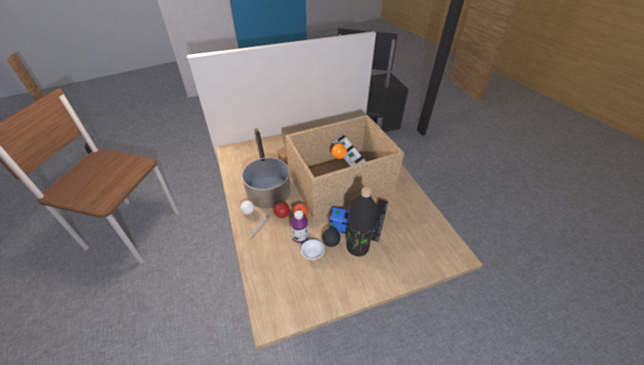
Can you tell how far the ball near 331,237 is from the camera?
1.18 m
What's the range from the camera to the bottle near 299,227?
1.17 m
Quick one: depth of the bowl near 312,249?
1.22 m
Estimate depth: point 301,226.
1.18 m
